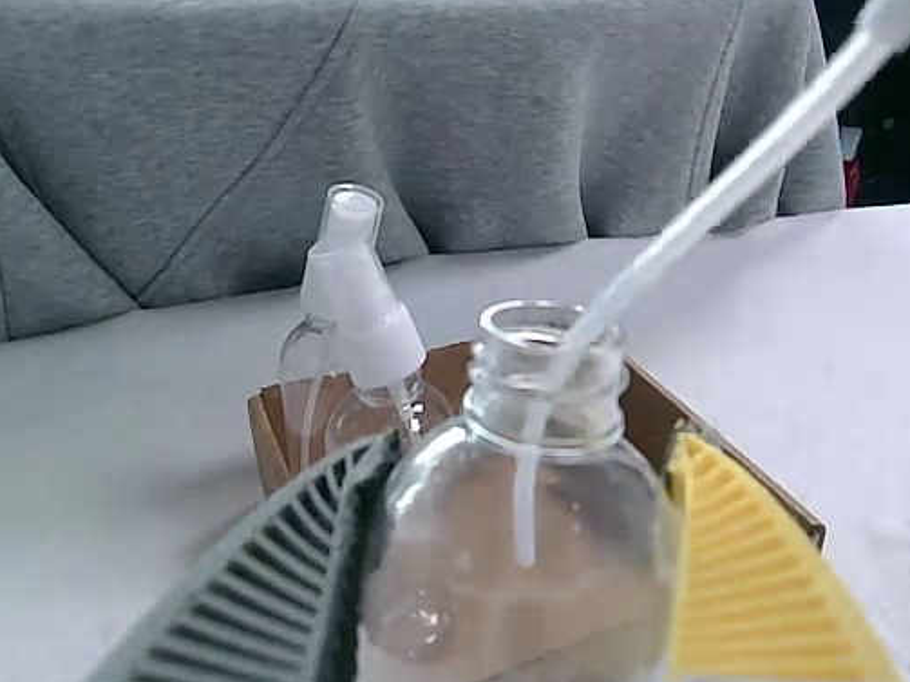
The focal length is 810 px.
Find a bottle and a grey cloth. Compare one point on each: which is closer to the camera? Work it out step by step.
Bottle: pixel (471, 632), depth ≈ 10.3 cm
Grey cloth: pixel (129, 143), depth ≈ 41.0 cm
Depths: 10.3 < 41.0
Closer: bottle
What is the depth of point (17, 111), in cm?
38.0
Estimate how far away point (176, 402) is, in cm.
44.2
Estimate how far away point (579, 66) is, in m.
0.455
